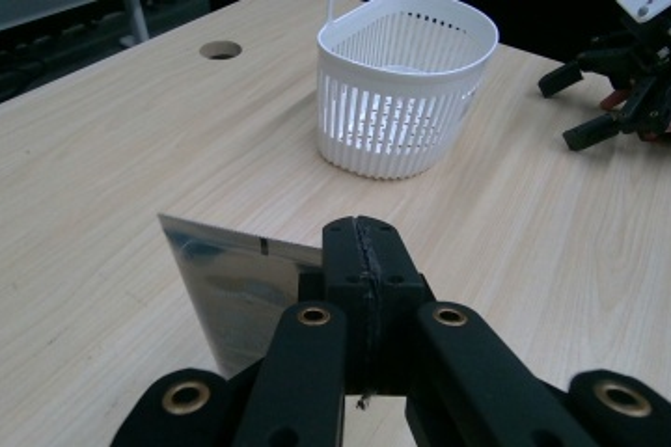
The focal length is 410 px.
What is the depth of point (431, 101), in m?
0.283
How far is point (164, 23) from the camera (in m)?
1.942
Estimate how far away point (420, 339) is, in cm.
7.2
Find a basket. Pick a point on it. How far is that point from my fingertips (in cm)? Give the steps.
Where the fingertips would meet: at (355, 250), depth ~ 11.4 cm
Basket: at (407, 49), depth ~ 39.9 cm
Ahead = object depth - fingertip depth = 39.9 - 11.4 = 28.5 cm
Right of the fingertips ~ 7.6 cm
Down from the fingertips ~ -18.0 cm
Straight-line distance = sqrt(ahead**2 + right**2 + down**2) = sqrt(28.5**2 + 7.6**2 + (-18.0)**2) = 34.6 cm
